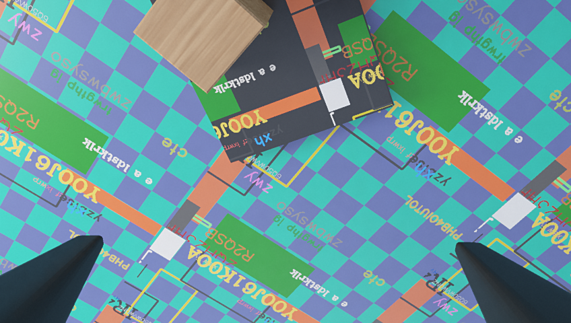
Along the viewing direction, how far away is the block at [203, 34]? Give it in cm. Return JSON. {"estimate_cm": 26.5}
From this vantage point, how far off is the book at [297, 78]? Give it in cm. Return JSON. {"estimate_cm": 32.5}
Looking at this photo, what's the depth of the spot at pixel [336, 212]? Give it in cm. Return JSON. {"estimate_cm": 38.5}
63 cm: is the spot at pixel [146, 172] farther than that from the camera? Return JSON. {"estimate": false}
